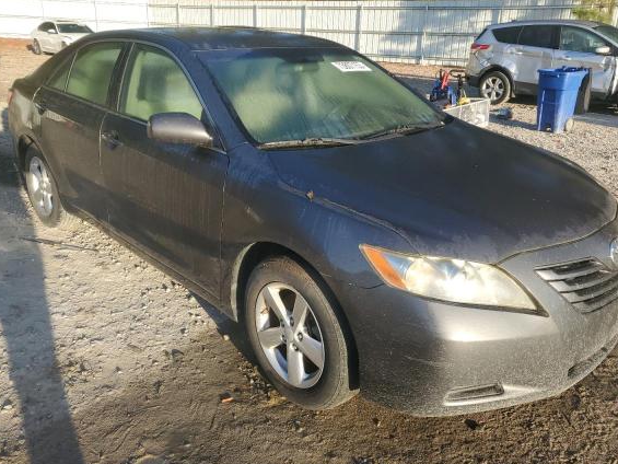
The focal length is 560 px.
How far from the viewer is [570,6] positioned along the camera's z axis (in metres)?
17.1

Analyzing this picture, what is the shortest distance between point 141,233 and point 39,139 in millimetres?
1642

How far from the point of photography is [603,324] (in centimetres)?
233

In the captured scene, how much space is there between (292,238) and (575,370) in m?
1.32

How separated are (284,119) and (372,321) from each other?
129 centimetres

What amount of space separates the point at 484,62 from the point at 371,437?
1090 centimetres

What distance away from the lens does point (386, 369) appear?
7.38 feet

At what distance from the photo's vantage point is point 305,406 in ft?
8.61

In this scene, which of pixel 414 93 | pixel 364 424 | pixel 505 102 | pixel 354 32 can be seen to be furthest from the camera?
pixel 354 32

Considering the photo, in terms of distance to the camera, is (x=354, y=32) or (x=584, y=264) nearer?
(x=584, y=264)

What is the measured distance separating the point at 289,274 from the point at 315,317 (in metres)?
0.22

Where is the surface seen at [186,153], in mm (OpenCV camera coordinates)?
(-652, -417, 3019)

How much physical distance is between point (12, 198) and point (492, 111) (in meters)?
8.66

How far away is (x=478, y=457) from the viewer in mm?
2430

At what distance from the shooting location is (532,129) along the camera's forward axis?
30.2ft

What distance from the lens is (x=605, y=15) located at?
15364 mm

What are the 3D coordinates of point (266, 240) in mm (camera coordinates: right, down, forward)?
(-193, 37, 2566)

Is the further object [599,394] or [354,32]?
[354,32]

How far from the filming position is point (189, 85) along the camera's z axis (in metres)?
3.11

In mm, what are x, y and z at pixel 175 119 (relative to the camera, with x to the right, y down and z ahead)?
(-662, -557, 2814)

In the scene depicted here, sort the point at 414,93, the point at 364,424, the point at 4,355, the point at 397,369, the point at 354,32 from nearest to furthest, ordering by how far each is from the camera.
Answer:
the point at 397,369
the point at 364,424
the point at 4,355
the point at 414,93
the point at 354,32

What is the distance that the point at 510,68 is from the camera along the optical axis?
11549 millimetres
